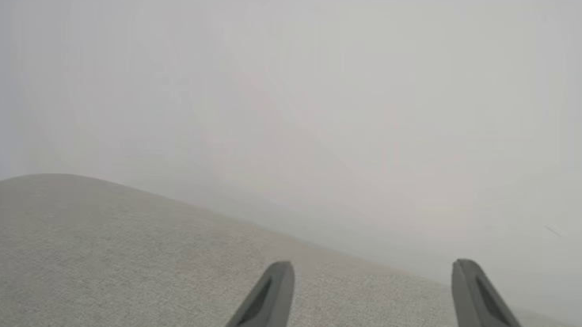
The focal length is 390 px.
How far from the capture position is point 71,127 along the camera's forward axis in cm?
79.3

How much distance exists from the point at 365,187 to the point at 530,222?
0.734 feet

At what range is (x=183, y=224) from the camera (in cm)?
47.3

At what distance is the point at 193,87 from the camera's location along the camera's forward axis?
2.054 ft

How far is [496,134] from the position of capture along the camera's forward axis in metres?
0.439

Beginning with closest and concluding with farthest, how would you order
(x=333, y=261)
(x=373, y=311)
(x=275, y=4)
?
(x=373, y=311) → (x=333, y=261) → (x=275, y=4)

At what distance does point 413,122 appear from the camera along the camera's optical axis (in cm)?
48.3

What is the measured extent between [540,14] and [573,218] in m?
0.242

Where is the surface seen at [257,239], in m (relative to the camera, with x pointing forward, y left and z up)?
(0.440, 0.036, -0.084)

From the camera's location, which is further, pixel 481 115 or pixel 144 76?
pixel 144 76

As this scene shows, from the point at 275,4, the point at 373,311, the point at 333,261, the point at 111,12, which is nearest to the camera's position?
the point at 373,311

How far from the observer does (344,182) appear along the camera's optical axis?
56.0 cm

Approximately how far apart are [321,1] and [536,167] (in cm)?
32.6

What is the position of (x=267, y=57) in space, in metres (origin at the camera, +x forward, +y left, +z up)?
(0.551, 0.029, 0.139)

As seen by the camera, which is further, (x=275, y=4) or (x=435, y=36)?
(x=275, y=4)

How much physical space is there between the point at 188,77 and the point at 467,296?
1.952 ft

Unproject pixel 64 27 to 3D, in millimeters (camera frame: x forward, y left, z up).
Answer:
(713, 356, 215)

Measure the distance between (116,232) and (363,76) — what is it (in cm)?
33.5

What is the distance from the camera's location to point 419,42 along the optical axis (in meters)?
0.449

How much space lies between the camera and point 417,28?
17.52 inches

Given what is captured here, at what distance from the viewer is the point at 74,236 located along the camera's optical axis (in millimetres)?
451

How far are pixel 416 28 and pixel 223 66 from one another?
0.899ft
